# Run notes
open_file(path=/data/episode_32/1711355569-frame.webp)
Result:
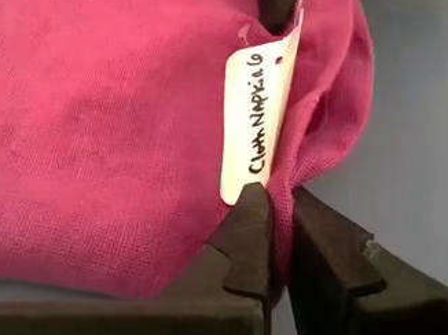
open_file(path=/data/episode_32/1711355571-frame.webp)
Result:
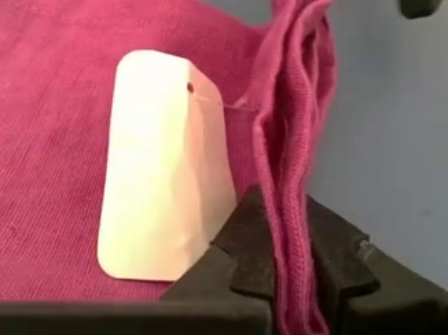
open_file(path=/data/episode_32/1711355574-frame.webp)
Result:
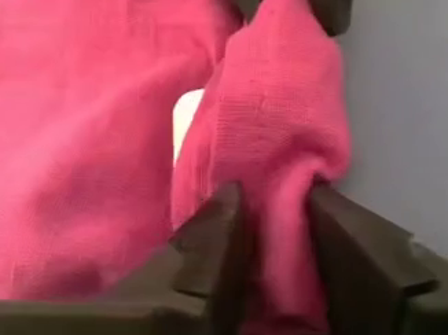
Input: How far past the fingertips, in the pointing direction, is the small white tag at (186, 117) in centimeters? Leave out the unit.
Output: 1.4
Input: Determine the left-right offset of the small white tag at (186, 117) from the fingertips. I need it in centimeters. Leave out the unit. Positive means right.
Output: -2.1
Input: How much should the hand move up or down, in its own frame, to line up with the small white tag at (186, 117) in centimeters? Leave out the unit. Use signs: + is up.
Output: 2.0
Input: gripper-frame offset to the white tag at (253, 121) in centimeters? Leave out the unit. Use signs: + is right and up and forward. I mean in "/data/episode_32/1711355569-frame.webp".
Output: [-0.4, 1.8, 1.5]
